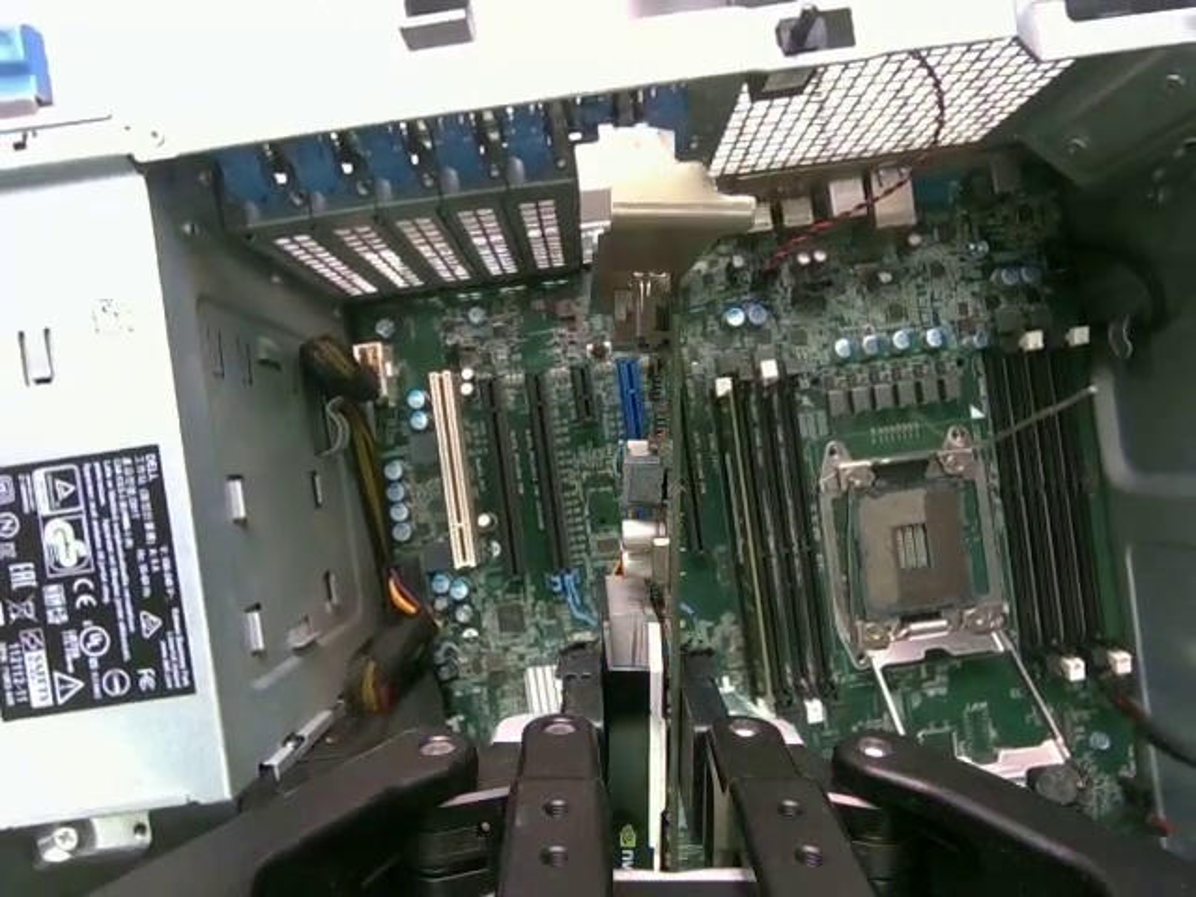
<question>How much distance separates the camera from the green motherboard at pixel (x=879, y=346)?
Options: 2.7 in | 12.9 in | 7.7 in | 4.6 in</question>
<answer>12.9 in</answer>
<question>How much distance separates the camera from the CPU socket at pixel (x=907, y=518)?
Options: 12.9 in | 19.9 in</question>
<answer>12.9 in</answer>
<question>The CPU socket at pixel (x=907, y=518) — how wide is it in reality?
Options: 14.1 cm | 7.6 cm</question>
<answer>7.6 cm</answer>
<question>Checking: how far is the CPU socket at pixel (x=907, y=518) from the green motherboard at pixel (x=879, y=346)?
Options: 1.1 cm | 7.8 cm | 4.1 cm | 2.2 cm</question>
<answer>7.8 cm</answer>
